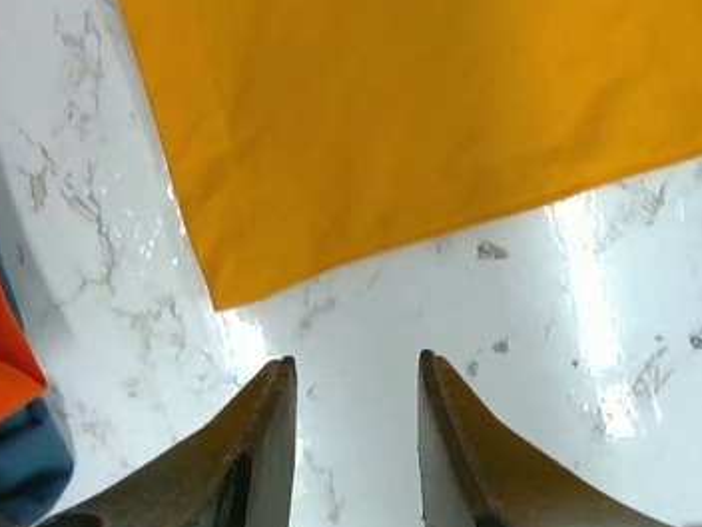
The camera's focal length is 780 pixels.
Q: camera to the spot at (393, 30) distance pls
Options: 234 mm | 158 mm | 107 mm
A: 234 mm
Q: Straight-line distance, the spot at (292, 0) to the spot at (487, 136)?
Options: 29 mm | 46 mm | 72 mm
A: 72 mm
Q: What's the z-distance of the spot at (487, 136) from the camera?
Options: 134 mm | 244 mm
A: 244 mm
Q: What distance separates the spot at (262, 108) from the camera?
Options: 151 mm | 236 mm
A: 236 mm
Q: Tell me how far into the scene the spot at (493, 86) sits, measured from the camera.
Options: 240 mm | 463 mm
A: 240 mm
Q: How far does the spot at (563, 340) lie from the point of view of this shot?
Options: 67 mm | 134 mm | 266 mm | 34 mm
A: 266 mm
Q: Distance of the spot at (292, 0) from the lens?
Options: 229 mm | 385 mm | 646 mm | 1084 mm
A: 229 mm
